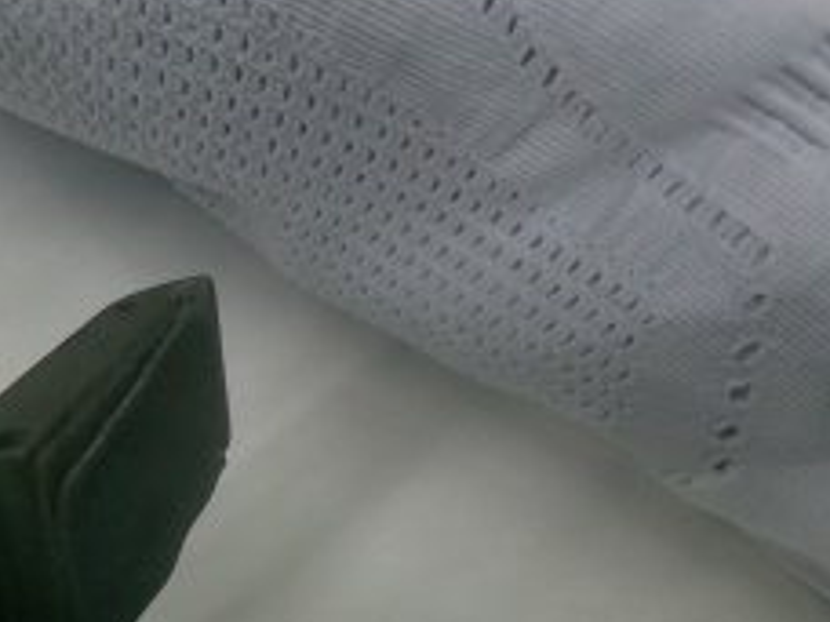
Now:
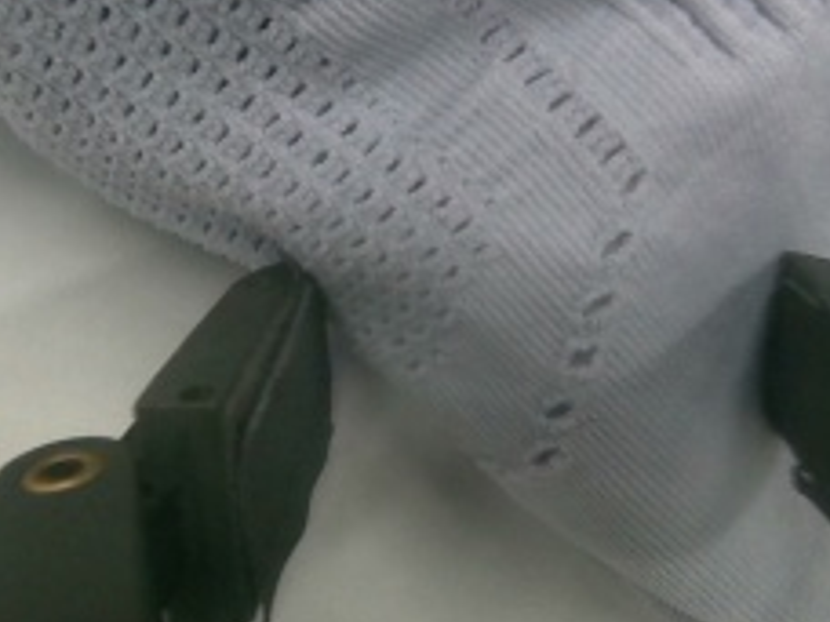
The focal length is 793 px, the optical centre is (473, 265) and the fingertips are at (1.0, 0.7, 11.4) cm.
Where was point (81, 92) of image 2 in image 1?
[339, 231]
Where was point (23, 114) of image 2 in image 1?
[290, 250]
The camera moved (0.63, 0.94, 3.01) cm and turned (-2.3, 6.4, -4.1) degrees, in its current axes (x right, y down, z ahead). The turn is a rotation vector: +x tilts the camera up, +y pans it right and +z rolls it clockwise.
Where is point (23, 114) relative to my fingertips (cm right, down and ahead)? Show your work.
Same point in image 1: (290, 250)
Lens distortion: small
Without the rotation = (290, 250) rotated by (2.3, -6.4, 4.1) degrees = (196, 200)
Disparity in x = 196 - 23 = 173 px
Pixels from centre = 196 - 473 = -277 px
Depth = (focal length * move right - pixels from centre * move ahead) / disparity = (793 * 0.63 - (-277) * 3.01) / 173 = (499.59 - (-833.77)) / 173 = 1333.36 / 173 = 7.7 cm
Right of the camera = (x - centre x) * depth / focal length = (23 - 473) * 7.7 / 793 = -4.4 cm
Down from the camera = (y - centre y) * depth / focal length = (114 - 265) * 7.7 / 793 = -1.5 cm
From the fingertips = (right, down, depth) - fingertips = (-4.4, -1.5, 7.7) - (1.0, 0.7, 11.4) = (-5.4, -2.2, -3.7) cm
Between the fingers? no
